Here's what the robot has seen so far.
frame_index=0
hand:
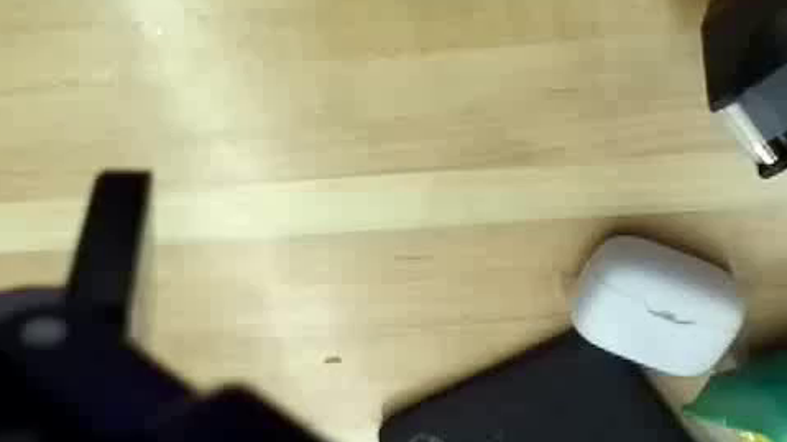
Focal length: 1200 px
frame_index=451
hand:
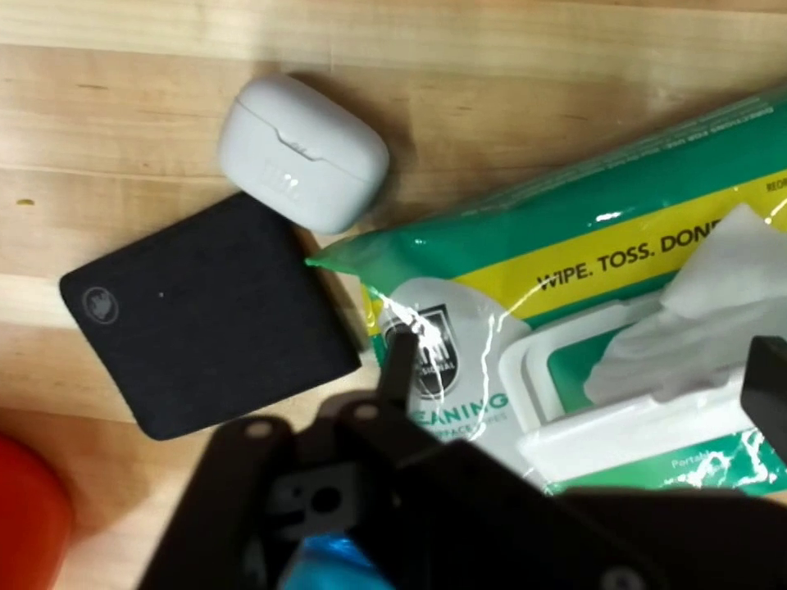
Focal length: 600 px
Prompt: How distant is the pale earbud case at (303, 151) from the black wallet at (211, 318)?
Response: 94 mm

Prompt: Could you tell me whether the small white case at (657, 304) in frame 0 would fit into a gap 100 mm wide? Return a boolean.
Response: true

